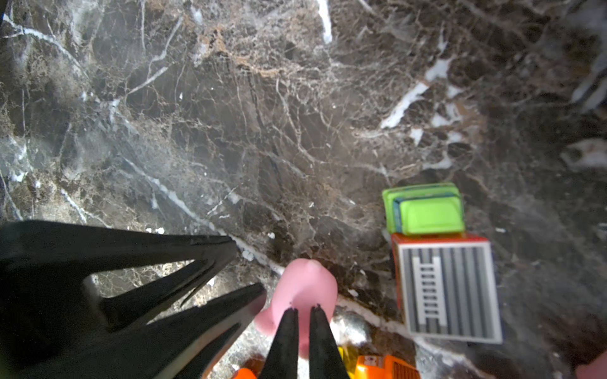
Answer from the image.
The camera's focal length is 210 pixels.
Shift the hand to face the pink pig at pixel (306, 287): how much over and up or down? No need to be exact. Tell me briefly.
Just 2 millimeters to the right and 8 millimeters up.
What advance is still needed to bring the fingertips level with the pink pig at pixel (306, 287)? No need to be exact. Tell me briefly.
Something like 8 millimeters.
